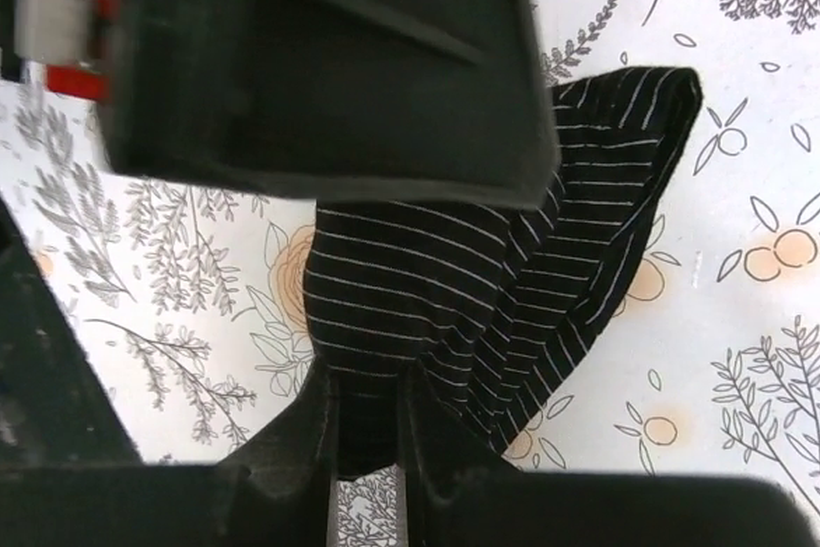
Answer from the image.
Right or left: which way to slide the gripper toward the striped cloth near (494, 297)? Right
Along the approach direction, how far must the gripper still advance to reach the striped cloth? Approx. 0.8 centimetres
